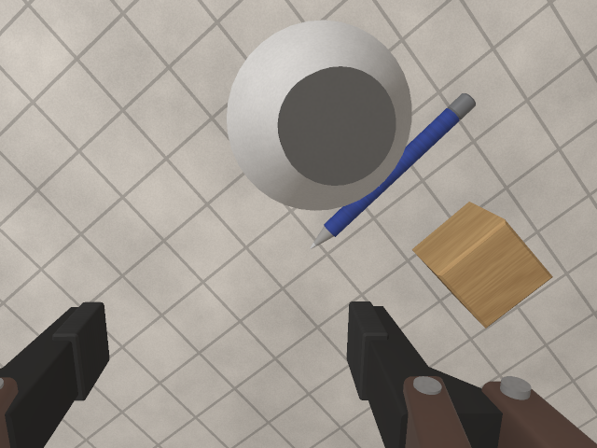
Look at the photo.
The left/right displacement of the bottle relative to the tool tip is 0.024m to the right.
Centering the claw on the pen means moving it 0.083m to the right and 0.027m up.
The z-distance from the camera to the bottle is 0.114m.
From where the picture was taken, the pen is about 0.236m away.
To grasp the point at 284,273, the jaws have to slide right.
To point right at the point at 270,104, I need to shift 0.011m to the right and 0.057m up.
